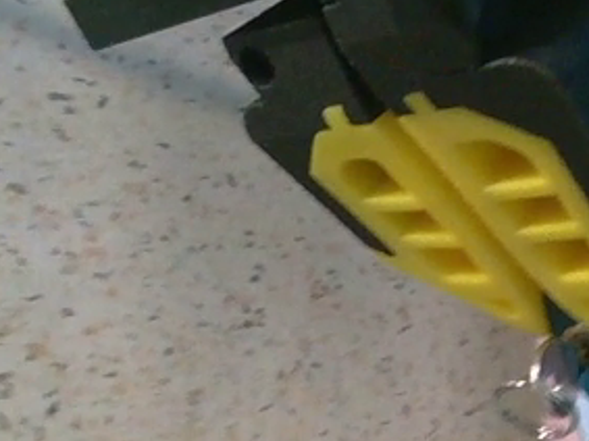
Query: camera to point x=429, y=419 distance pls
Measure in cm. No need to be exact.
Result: 21 cm.
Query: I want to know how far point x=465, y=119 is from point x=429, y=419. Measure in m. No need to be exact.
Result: 0.13 m.
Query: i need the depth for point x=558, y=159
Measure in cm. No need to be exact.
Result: 10 cm.
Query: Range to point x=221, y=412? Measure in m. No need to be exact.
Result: 0.19 m.
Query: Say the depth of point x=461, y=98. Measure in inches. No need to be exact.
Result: 4 in.
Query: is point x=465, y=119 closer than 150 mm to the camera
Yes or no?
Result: Yes.
